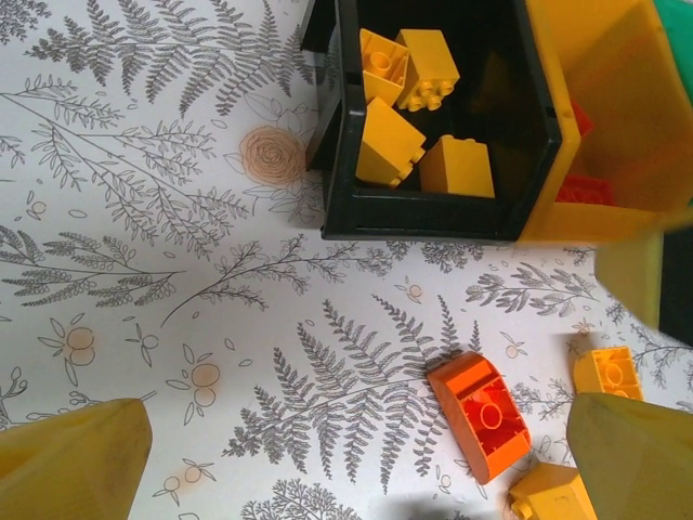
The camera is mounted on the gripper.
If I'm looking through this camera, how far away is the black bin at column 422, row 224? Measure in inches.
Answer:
9.0 in
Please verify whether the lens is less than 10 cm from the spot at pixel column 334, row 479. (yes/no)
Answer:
No
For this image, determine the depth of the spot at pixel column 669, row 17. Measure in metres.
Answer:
0.298 m
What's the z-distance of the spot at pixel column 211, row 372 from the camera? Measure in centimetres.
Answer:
20.4 cm
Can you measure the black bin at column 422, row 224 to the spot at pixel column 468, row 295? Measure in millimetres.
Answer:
65 mm
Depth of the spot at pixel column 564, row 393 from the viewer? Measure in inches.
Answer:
10.5 in
